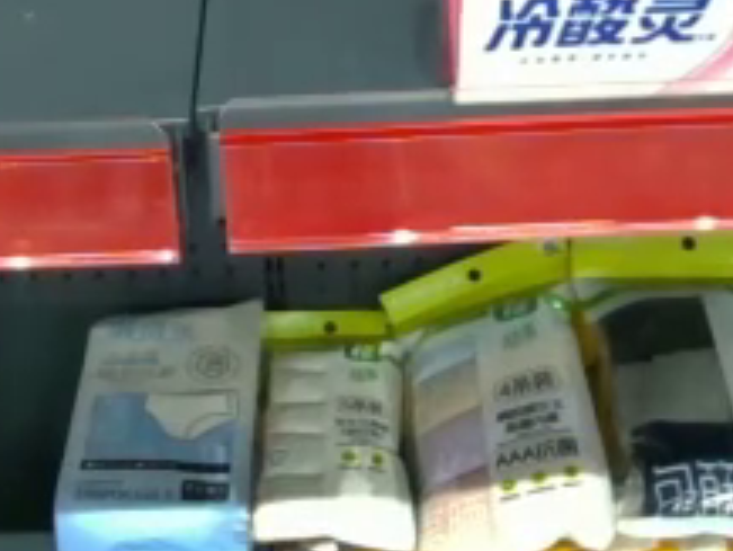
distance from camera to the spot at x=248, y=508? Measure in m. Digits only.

0.670

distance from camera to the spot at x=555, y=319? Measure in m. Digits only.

0.698

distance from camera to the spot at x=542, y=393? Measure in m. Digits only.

0.659

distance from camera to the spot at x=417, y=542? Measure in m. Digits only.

0.669

